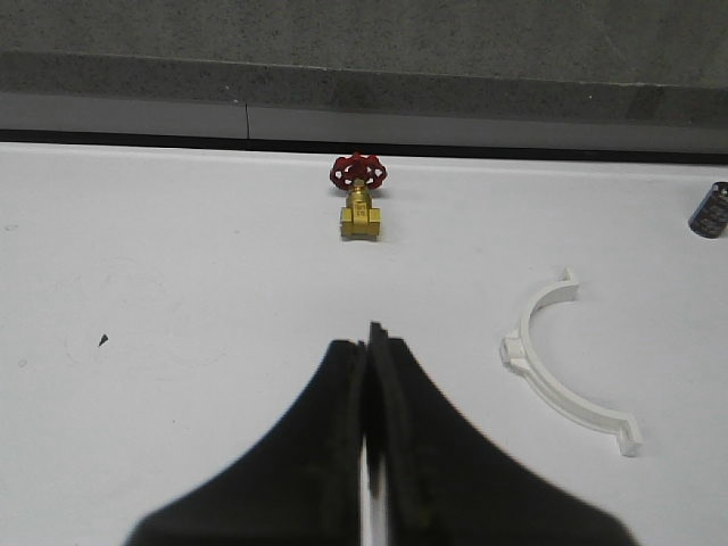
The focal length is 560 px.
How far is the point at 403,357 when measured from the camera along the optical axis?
4.52 inches

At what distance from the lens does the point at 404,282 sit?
46.0cm

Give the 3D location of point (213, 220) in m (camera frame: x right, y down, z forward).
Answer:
(-0.134, -0.024, 0.493)

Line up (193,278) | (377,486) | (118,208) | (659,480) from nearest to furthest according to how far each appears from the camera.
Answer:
(377,486) < (659,480) < (193,278) < (118,208)

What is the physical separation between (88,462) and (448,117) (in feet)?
1.377

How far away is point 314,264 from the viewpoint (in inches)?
18.37

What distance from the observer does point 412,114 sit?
0.549m

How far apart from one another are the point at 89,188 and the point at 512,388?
0.401 m

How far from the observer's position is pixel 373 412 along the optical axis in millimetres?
111

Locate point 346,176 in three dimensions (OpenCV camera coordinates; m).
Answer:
(-0.017, -0.066, 0.516)

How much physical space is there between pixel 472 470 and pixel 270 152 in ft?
1.718

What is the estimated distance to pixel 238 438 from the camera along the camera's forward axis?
35.5 cm

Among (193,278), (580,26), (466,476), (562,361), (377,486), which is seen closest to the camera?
(466,476)

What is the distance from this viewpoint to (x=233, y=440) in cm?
35.4

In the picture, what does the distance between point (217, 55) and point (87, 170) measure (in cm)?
16.4

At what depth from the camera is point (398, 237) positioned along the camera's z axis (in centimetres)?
49.8

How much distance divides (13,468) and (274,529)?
0.355 metres

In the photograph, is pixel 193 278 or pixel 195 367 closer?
pixel 195 367

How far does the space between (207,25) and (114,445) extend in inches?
15.08

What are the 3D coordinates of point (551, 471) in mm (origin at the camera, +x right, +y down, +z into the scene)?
(118, 142, 356)

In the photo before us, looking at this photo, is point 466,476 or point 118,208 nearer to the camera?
point 466,476

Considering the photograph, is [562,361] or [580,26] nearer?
[562,361]

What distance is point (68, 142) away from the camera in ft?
1.810
